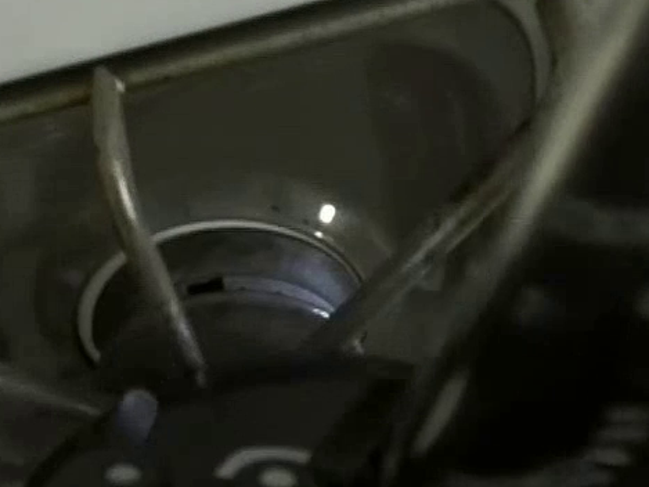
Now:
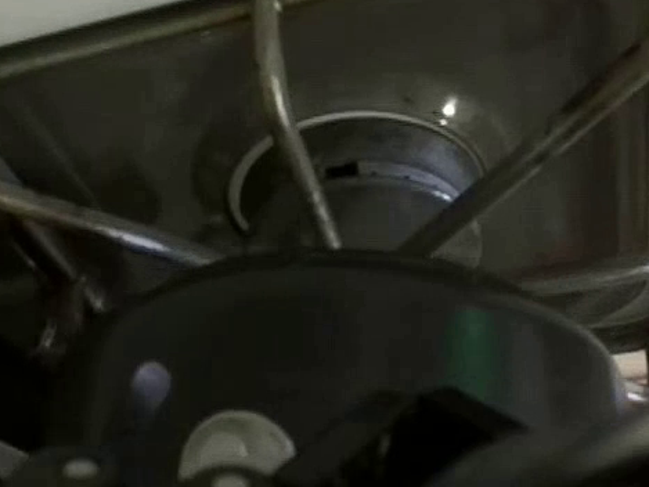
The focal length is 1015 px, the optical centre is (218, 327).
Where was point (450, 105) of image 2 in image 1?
[323, 214]
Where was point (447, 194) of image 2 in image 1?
[323, 310]
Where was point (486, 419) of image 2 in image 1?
moved
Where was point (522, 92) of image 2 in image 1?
[401, 193]
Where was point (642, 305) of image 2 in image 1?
hidden
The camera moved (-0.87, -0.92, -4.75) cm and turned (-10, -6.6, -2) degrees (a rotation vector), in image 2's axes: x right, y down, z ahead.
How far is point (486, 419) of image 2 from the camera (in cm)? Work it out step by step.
Match in image 1: it moved, so can't triangulate
Depth by eye ≈ 14.5 cm
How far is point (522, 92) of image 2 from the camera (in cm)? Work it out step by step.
Match in image 1: (401, 193)
Lens distortion: small
Without the rotation = (401, 193) rotated by (10, 6.6, 2) degrees = (543, 9)
Disparity in y = 9 − 92 = -83 px
Pixels from centre = 9 − 327 = -318 px
Depth = (focal length × move down − pixels from centre × move ahead) ÷ disparity = (1015 × (-0.92) − (-318) × (-4.75)) ÷ (-83) = (-933.8 − 1510.5) ÷ (-83) = -2444.3 ÷ (-83) = 29.4 cm
